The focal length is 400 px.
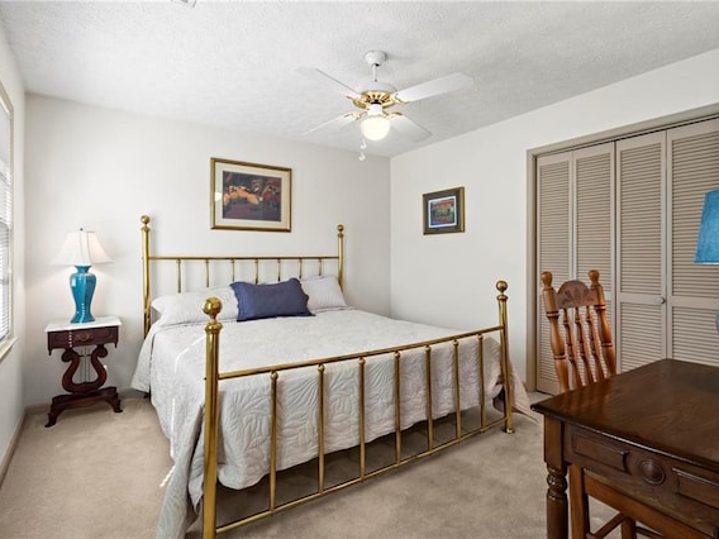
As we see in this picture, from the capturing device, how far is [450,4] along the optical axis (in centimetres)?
201

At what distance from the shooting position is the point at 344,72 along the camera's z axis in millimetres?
2697

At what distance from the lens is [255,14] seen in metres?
2.07

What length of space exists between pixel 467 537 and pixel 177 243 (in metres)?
3.19

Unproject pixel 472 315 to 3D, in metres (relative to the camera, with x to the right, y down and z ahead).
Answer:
(1.13, 0.46, 4.03)

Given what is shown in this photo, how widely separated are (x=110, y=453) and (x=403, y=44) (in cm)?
302

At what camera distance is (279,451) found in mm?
1819

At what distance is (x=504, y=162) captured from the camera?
374 cm

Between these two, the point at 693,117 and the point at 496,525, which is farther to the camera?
the point at 693,117

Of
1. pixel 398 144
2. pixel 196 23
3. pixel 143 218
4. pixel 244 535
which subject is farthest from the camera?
pixel 398 144

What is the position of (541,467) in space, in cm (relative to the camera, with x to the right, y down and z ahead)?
(102, 111, 227)

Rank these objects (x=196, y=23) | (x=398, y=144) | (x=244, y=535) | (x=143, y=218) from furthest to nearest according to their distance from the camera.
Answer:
(x=398, y=144) → (x=143, y=218) → (x=196, y=23) → (x=244, y=535)

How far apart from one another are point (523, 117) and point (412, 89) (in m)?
1.82

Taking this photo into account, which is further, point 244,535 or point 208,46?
point 208,46

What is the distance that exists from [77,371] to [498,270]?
12.2ft

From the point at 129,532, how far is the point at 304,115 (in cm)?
311

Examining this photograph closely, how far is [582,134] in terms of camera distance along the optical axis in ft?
10.4

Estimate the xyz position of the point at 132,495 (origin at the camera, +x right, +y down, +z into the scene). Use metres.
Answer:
(-1.14, 1.13, 2.03)

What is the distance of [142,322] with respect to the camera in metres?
3.51

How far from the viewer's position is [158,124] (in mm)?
3570

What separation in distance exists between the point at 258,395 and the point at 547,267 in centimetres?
275

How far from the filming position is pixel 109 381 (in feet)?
11.1

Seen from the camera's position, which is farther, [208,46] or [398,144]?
[398,144]
